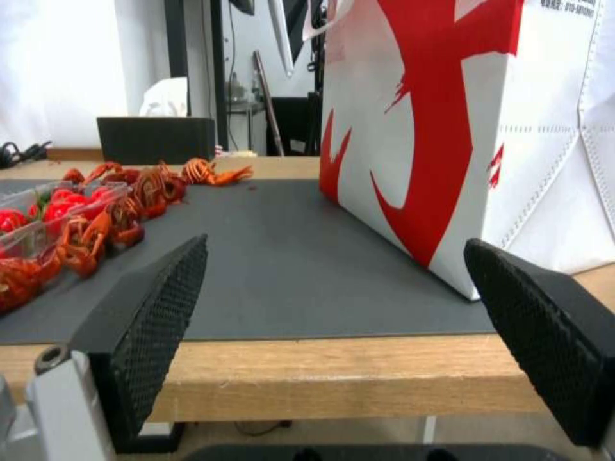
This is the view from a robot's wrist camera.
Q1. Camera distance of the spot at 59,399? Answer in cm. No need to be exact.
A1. about 6 cm

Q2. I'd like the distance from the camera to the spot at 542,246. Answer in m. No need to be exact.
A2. about 0.25 m

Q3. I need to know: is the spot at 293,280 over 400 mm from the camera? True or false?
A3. false

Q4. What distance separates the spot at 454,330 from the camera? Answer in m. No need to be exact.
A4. about 0.20 m

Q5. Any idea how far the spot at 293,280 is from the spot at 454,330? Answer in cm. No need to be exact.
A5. about 13 cm

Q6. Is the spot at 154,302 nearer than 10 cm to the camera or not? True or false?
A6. true

